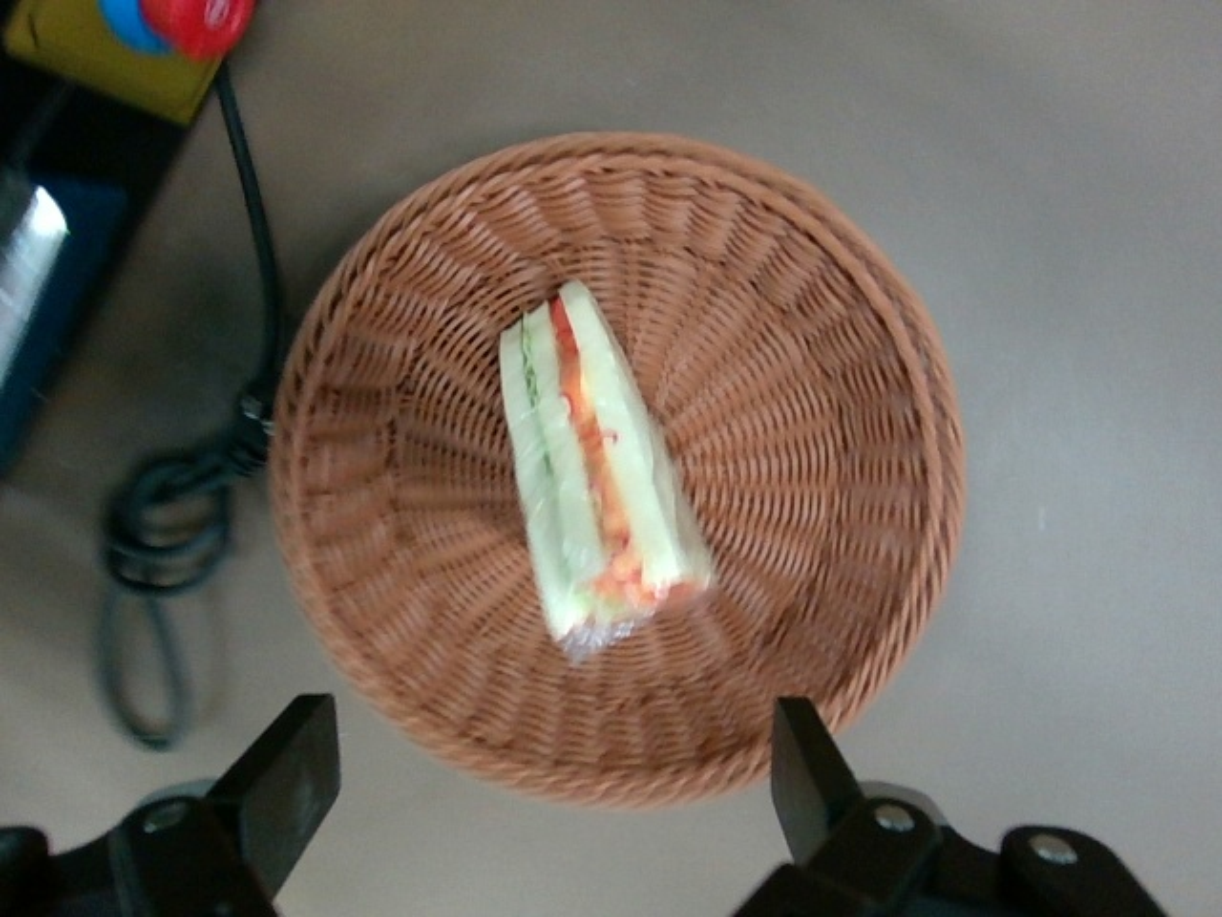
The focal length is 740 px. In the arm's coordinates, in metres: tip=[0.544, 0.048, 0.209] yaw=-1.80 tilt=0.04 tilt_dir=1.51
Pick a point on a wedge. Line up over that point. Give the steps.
Wedge: at (596, 469)
Spot straight below the gripper: (588, 584)
Error right in the picture ≈ 0.002 m
Error up in the picture ≈ 0.034 m
Picture right, in the arm's axes = (cos(yaw), sin(yaw)) = (cos(-1.80), sin(-1.80)) = (-0.227, -0.974)
Picture up, in the arm's axes = (-sin(yaw), cos(yaw)) = (0.974, -0.227)
Move = error right × picture right + error up × picture up = 0.002 × (-0.227, -0.974) + 0.034 × (0.974, -0.227) = (0.033, -0.010) m
New position = tip + move = (0.544, 0.048) + (0.033, -0.010) = (0.577, 0.038) m
Distance to move = √(0.033² + (-0.010)²) = 0.034 m
Already lined up (within 0.02 m)? 0.034 ≥ 0.02, so no
